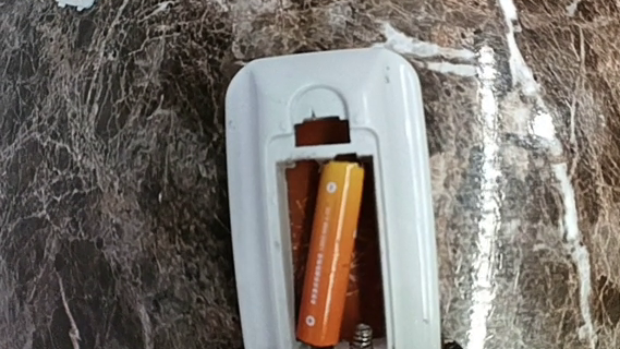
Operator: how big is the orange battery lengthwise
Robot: Approximately 4.2 cm.
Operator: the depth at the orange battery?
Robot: Estimated at 8.2 cm.
